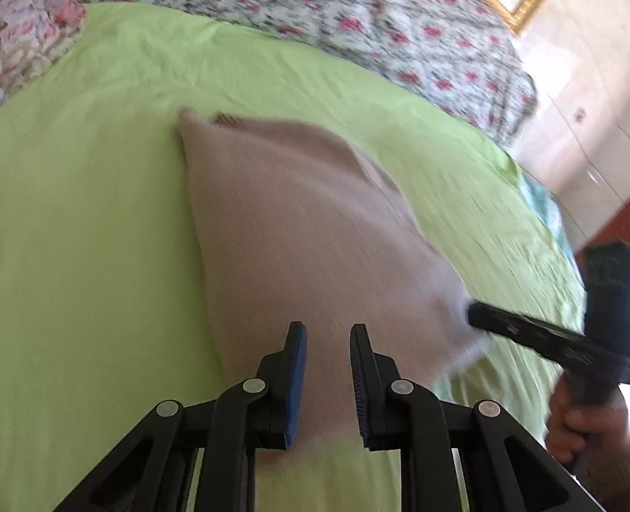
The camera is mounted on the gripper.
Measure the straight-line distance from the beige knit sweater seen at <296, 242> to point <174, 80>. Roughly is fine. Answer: 36 centimeters
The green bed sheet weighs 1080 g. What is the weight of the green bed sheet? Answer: 1080 g
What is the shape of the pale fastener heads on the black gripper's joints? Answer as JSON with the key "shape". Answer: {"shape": "round"}
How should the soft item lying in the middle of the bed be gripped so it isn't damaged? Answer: Gently pinch a fold, without yanking
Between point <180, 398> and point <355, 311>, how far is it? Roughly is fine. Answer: 12 centimeters
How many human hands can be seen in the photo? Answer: One hand
